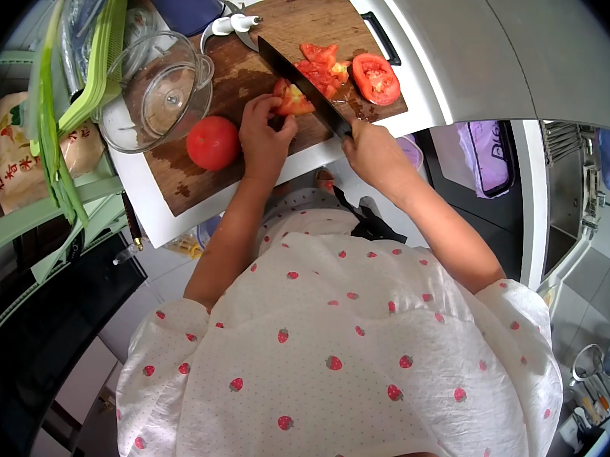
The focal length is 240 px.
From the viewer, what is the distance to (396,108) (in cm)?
33.5

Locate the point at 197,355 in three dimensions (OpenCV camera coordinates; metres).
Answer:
(-0.081, 0.094, 0.144)

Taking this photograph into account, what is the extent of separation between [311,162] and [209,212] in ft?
0.636

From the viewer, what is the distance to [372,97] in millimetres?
299

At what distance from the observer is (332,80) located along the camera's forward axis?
1.010 feet

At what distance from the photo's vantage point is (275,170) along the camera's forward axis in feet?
0.972

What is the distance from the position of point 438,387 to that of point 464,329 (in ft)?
0.192

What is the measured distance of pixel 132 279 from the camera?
1182 mm

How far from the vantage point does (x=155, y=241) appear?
41.1 cm

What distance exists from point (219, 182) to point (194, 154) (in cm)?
7.2

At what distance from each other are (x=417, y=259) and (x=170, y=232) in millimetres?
413

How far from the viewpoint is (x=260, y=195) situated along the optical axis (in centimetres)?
29.6

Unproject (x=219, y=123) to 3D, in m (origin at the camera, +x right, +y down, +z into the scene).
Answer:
(-0.118, -0.146, 0.286)

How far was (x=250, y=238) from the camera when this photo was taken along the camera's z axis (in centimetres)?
29.9

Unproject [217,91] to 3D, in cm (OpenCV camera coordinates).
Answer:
(-14.1, -22.2, 31.4)

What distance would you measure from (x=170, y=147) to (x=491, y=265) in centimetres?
49.4

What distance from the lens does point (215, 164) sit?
0.319 meters

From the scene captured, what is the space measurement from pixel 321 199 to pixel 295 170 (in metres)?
0.304
